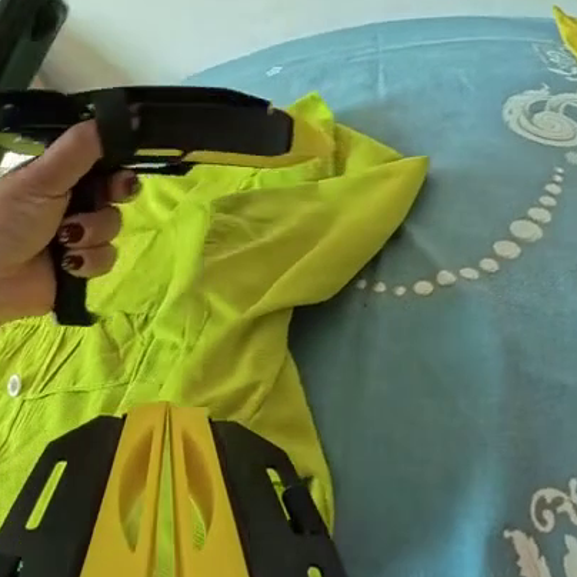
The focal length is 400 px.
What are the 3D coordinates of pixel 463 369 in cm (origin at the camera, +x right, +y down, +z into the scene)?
(7.5, 2.9, 16.5)

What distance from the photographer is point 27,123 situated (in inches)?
5.58

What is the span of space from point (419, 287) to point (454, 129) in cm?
15.7

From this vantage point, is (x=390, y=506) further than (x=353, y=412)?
No

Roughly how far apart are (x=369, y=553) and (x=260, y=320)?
0.111 meters

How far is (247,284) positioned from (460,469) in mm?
126

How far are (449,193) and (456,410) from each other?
0.140 metres

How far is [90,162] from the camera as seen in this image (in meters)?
0.152

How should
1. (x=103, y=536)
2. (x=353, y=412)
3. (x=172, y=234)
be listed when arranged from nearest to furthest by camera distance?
(x=103, y=536) → (x=353, y=412) → (x=172, y=234)

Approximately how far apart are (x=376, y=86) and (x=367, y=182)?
0.181m

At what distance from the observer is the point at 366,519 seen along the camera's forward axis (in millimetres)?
134

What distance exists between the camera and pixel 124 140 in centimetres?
15.5

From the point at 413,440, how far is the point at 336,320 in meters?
0.074

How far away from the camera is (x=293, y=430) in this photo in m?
0.160

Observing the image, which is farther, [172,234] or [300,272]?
[172,234]

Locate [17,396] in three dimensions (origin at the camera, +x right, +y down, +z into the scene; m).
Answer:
(-0.207, 0.074, 0.253)

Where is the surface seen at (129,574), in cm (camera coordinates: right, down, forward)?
(-2.6, 4.9, 5.4)

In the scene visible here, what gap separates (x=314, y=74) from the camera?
42.9 centimetres

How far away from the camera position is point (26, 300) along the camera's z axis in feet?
0.541

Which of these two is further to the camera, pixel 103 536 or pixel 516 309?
pixel 516 309

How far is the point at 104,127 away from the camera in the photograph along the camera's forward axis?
5.92 inches

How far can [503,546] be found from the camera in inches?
4.43

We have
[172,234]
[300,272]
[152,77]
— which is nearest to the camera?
[300,272]
